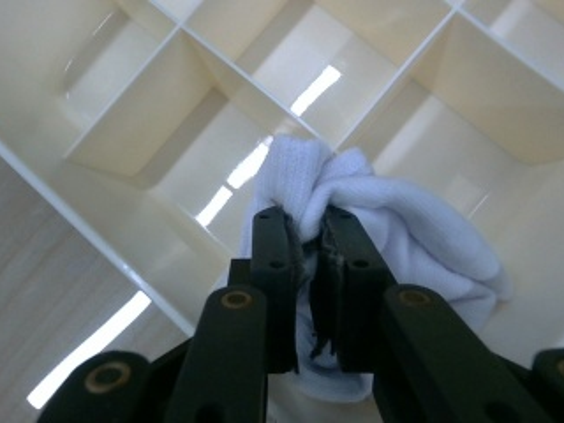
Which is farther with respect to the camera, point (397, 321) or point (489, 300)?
point (489, 300)

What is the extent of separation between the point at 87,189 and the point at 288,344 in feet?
0.25

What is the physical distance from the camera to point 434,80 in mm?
154

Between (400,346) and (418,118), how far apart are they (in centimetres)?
12.4

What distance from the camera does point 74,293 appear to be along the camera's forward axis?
166 mm

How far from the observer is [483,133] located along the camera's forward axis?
160 millimetres

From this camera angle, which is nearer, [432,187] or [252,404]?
[252,404]

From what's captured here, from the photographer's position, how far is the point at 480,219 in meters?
0.16

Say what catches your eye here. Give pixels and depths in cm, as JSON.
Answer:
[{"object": "crumpled white cloth", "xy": [409, 238], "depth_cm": 10.0}]

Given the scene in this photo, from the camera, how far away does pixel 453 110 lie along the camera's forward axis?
16.2 cm

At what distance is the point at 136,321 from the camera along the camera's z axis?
0.16 m

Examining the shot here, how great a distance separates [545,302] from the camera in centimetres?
9.6

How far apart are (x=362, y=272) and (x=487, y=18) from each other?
0.15 metres

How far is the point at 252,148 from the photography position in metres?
0.17

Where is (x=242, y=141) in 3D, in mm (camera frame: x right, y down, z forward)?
(-17, -30, 166)

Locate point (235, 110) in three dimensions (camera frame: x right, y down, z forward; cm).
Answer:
(-2.1, -4.4, 16.6)

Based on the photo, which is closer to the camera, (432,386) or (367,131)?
(432,386)

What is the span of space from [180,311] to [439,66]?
0.13m
